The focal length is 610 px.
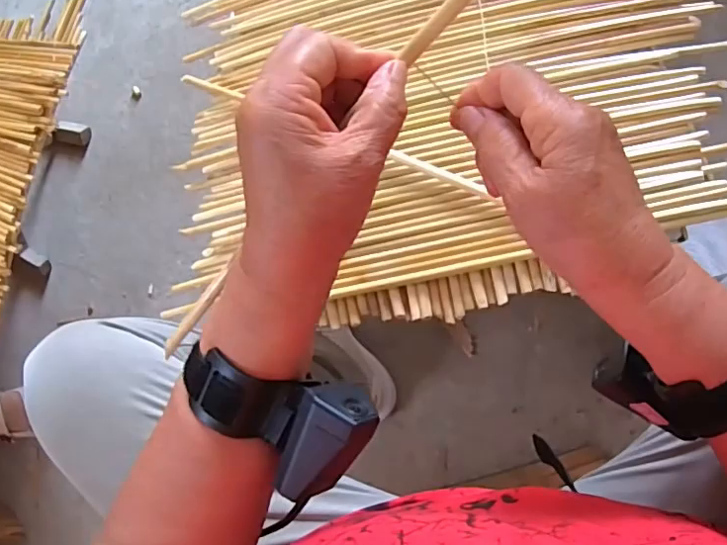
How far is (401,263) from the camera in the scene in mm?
560

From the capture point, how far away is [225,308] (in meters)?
0.280

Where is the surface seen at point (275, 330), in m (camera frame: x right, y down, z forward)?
(-0.039, 0.026, 0.271)

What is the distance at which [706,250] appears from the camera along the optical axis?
660mm

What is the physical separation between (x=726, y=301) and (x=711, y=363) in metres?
0.028

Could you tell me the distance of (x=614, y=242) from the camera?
0.231 metres

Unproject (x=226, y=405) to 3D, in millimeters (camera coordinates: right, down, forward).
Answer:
(-66, 63, 280)

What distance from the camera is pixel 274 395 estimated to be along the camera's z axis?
0.933ft

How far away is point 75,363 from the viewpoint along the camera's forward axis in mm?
415

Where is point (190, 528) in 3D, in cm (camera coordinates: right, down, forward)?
(-9.1, 13.2, 28.6)

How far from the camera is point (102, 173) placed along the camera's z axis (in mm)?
1017

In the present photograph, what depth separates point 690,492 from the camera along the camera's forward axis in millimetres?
326

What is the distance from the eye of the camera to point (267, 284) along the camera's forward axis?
0.265m
